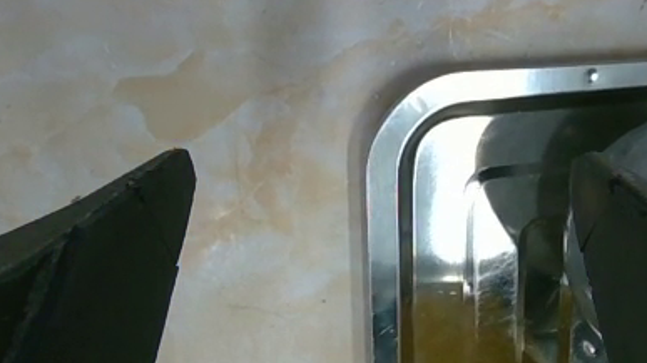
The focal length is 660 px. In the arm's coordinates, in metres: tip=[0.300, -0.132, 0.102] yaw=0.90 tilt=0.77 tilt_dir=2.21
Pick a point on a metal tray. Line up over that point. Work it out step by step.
Metal tray: at (472, 156)
Spot straight below the gripper: (327, 109)
Error right in the picture: about 0.055 m
Error up in the picture: about -0.021 m
Picture right, in the arm's axes = (cos(yaw), sin(yaw)) = (cos(0.90), sin(0.90)) = (0.622, 0.783)
Picture up, in the arm's axes = (-sin(yaw), cos(yaw)) = (-0.783, 0.622)
Move = error right * picture right + error up * picture up = 0.055 * (0.622, 0.783) + (-0.021) * (-0.783, 0.622) = (0.051, 0.030) m
New position = tip + move = (0.300, -0.132) + (0.051, 0.030) = (0.351, -0.102) m
Distance to move = sqrt(0.051^2 + 0.030^2) = 0.059 m
Already lined up (within 0.02 m)? 0.059 >= 0.02, so no
